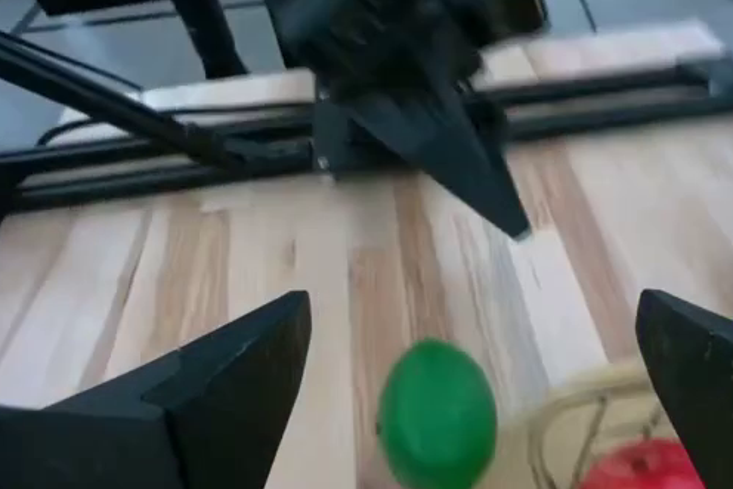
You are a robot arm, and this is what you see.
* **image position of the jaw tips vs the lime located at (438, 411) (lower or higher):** higher
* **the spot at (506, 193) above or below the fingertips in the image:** above
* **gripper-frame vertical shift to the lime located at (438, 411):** down 5 in
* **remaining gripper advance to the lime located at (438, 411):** 4 in
